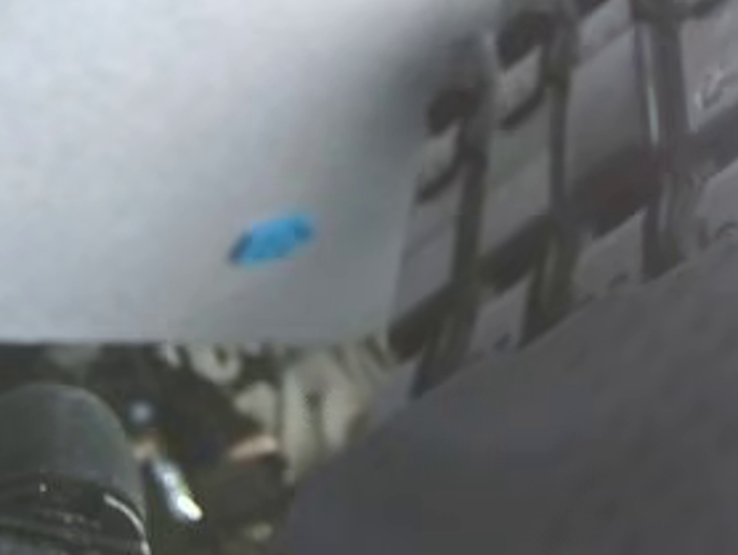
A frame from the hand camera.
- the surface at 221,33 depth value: 340 mm
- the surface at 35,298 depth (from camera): 477 mm
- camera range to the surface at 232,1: 326 mm
